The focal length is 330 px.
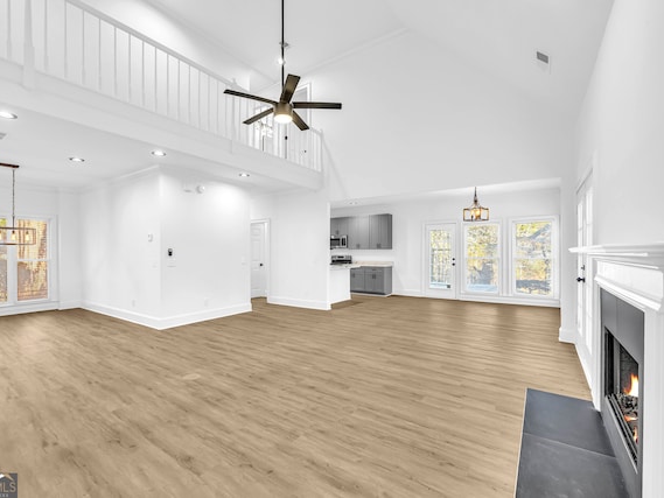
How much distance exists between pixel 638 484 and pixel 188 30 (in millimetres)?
8168

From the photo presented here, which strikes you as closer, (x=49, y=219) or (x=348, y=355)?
(x=348, y=355)

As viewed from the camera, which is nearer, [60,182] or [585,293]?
[585,293]

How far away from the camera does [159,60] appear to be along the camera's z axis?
576 cm

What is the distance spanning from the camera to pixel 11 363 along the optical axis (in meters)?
3.47

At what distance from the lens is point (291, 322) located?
5.68 meters

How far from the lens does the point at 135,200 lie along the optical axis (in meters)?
5.49

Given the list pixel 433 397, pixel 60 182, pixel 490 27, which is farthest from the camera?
pixel 60 182

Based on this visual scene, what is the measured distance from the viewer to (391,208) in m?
9.28

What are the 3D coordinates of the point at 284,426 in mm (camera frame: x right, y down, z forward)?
(-343, 1256, 2315)

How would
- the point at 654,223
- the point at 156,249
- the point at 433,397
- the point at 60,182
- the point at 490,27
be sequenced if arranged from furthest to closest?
the point at 60,182
the point at 156,249
the point at 490,27
the point at 433,397
the point at 654,223

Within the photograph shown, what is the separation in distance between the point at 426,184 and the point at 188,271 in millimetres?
4418

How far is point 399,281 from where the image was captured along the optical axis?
9.18m

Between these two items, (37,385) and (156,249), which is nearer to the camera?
(37,385)

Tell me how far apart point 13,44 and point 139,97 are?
1614 mm

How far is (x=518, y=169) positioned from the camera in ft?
17.0

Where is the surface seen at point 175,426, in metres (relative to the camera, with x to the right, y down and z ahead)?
(-1.11, 1.26, 2.28)

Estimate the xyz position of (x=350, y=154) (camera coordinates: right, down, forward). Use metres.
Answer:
(0.37, -1.93, 6.76)

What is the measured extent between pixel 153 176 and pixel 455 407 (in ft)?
17.1

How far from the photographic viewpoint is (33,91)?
293 centimetres

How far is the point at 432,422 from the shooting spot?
240 cm

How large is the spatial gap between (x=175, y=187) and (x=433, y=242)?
6.30m

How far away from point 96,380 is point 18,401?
1.83ft
